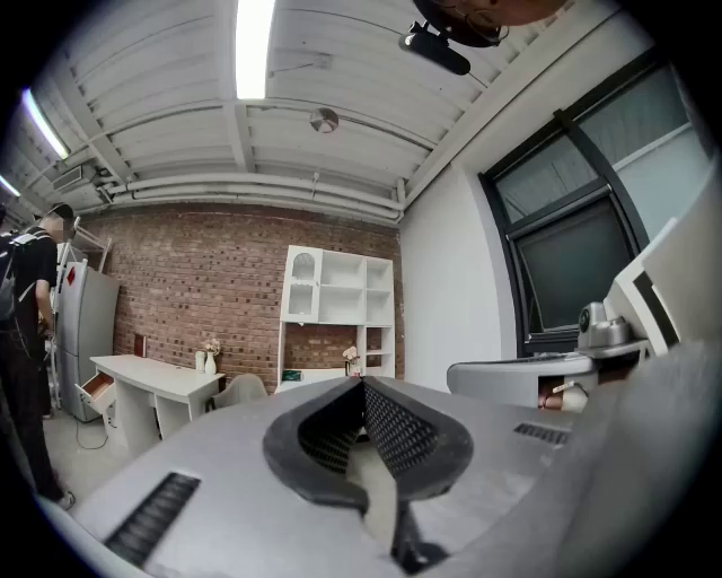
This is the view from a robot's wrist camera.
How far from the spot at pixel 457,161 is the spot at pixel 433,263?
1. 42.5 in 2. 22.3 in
1. 42.5 in
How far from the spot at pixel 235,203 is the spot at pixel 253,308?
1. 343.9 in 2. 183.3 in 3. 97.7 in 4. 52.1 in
4. 52.1 in
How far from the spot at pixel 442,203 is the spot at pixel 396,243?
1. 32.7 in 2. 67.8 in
1. 32.7 in
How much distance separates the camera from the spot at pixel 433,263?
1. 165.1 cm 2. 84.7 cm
1. 165.1 cm
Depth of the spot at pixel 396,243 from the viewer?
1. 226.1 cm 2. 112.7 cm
1. 226.1 cm
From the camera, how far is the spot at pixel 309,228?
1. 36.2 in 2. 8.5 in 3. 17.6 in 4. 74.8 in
4. 74.8 in
